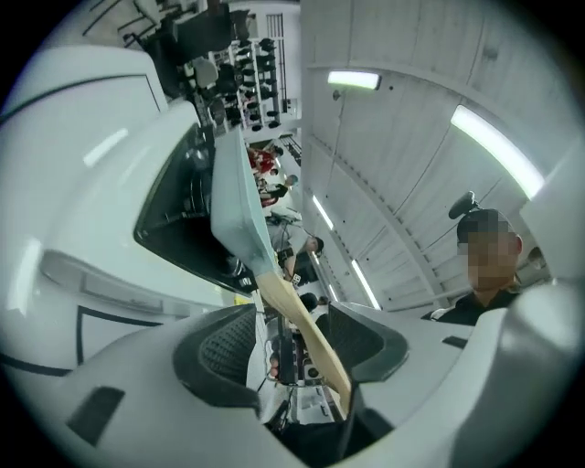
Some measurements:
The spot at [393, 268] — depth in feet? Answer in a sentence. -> I'd estimate 7.6 feet.
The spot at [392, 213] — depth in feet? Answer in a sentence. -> I'd estimate 6.7 feet.
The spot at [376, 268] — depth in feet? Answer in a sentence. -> I'd estimate 9.4 feet.
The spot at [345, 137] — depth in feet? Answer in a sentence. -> I'd estimate 8.0 feet.
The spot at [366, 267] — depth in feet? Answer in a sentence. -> I'd estimate 10.7 feet.
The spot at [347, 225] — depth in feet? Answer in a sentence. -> I'd estimate 11.7 feet.
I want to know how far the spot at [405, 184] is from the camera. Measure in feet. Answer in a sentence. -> That's 5.3 feet.
